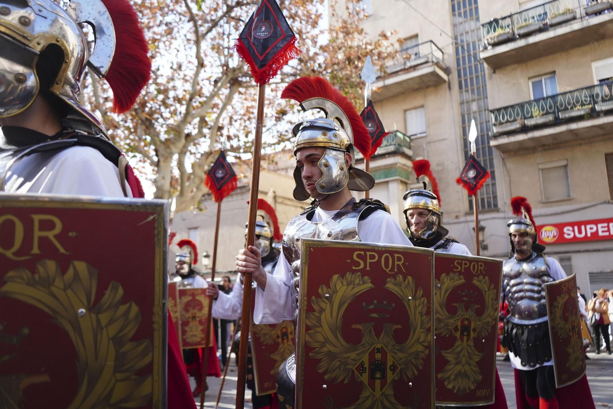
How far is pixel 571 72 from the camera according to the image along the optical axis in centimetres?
1367

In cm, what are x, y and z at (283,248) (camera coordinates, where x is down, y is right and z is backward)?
(28, -15, -290)

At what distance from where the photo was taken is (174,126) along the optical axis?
329 inches

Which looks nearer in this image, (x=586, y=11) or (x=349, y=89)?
(x=349, y=89)

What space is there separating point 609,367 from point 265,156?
313 inches

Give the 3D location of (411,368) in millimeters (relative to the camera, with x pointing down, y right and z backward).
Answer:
(752, 484, -2076)

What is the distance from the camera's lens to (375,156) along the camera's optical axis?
1585 centimetres

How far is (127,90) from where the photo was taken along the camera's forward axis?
225cm

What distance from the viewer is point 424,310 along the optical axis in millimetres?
2156

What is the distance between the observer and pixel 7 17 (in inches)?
60.0

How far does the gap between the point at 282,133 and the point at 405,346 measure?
8.41 meters

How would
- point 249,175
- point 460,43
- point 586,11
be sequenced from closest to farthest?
point 586,11 → point 460,43 → point 249,175

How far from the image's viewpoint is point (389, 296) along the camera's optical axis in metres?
2.07

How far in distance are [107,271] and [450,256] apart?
2370 mm

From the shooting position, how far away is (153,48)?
8516mm

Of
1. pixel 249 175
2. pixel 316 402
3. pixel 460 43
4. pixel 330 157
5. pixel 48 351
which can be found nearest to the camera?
pixel 48 351

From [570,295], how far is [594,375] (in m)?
4.17

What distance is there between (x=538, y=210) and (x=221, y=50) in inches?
415

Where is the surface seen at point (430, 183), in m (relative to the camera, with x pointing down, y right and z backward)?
(-0.23, 1.39, -5.07)

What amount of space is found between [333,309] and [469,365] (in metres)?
1.57

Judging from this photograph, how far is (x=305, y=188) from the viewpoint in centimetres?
310

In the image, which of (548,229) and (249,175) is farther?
(249,175)

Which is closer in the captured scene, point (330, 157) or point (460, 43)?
point (330, 157)
